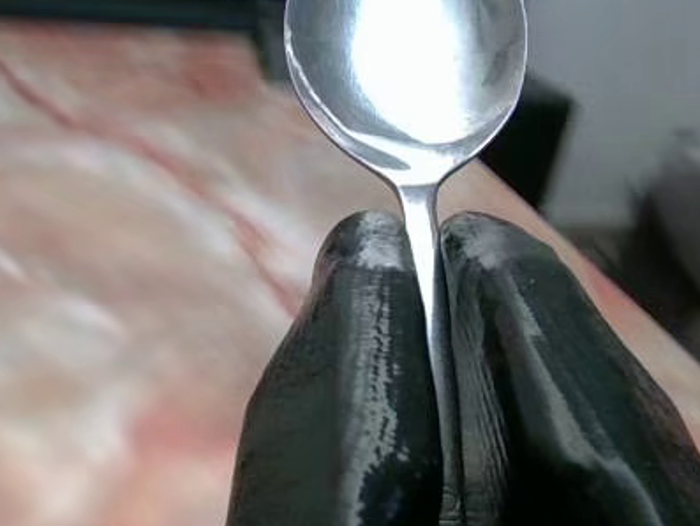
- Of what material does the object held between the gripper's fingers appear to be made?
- The held object appears to be made of shiny metal.
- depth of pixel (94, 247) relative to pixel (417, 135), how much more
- 24.4 centimeters
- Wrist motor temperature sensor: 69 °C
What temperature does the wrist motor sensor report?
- 69 °C
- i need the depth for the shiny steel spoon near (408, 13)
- 12.0 centimeters
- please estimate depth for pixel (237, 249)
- 38.2 centimeters
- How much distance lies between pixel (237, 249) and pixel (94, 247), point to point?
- 7.4 centimeters
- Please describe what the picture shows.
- Two black gripper fingers hold a shiny silver spoon upright by its handle above a surface with a blurred pink, white and reddish pattern.
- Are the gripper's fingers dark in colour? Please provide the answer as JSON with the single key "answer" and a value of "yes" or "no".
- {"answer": "yes"}
